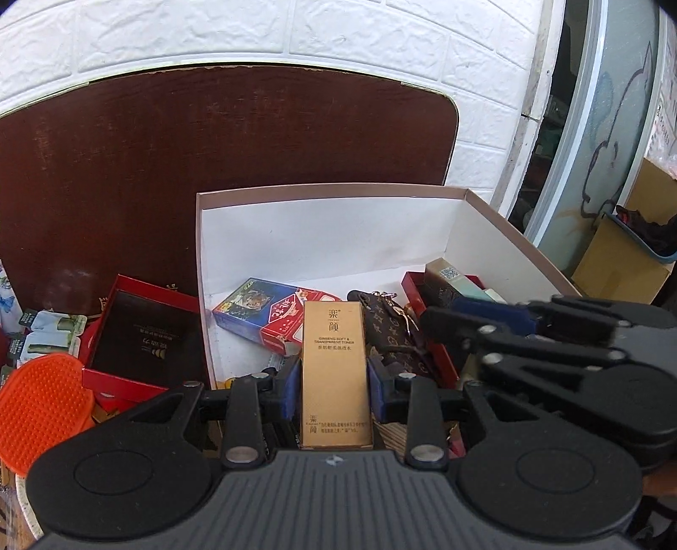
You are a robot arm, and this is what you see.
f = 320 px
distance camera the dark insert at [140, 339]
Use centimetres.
21.9
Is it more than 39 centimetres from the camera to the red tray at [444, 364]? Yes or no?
no
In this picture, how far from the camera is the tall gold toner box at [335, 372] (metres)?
0.135
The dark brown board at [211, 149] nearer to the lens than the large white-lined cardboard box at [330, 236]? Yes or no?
yes
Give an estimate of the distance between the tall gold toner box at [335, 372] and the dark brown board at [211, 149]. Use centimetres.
20.1
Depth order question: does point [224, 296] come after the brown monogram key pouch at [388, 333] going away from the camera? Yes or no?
yes
